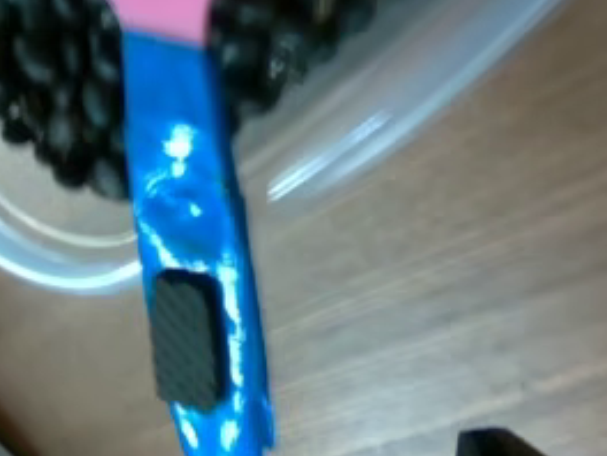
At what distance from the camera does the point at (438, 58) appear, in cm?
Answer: 11.2 cm
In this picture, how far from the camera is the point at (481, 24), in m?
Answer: 0.107 m
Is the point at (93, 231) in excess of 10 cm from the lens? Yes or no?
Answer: yes
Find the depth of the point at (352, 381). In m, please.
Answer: 0.246 m
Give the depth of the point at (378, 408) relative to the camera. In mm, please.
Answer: 247 mm
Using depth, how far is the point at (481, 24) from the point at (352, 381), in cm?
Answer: 15.9 cm
